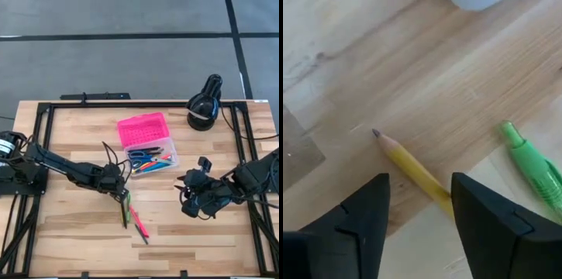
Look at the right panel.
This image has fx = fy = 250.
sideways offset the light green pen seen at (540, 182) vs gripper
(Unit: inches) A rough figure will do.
It comes to 2in to the right.

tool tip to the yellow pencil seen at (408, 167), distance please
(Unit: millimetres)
14mm away.

